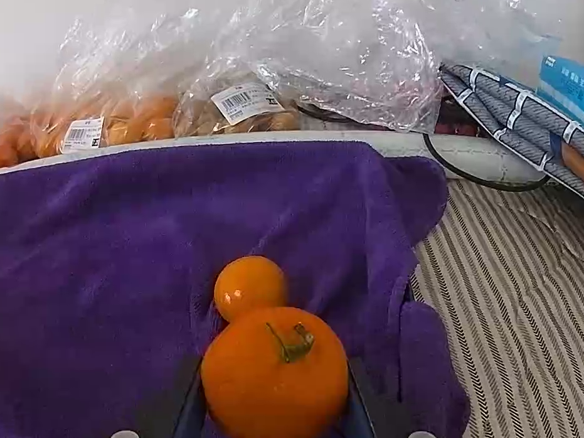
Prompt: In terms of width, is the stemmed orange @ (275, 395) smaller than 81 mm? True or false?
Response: true

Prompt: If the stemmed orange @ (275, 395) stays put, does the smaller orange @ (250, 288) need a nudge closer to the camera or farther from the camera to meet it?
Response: closer

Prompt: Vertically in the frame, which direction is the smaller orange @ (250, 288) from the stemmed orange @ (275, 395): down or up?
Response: up

